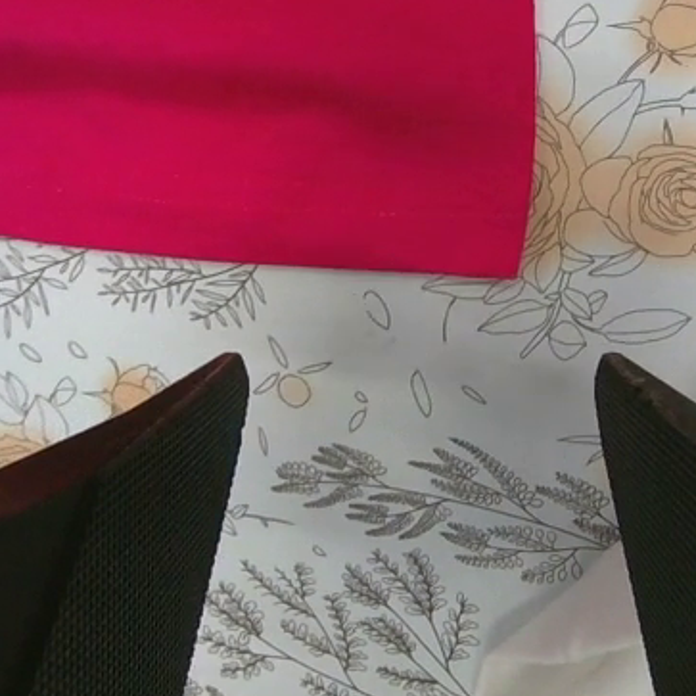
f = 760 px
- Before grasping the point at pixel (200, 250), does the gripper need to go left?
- yes
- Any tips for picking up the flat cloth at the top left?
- Pinch it gently at an edge or corner so you don't grab the floral fabric underneath.
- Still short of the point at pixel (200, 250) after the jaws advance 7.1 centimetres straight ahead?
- no
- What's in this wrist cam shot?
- Two dark textured gripper fingers are over a white floral-print surface, with a plain pinkish-red cloth at the top left and a piece of pale fabric at the bottom right.
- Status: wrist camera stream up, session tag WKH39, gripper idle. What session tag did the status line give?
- WKH39
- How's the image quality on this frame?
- It's a bit soft and dim in places, but the main shapes and the print are clear.
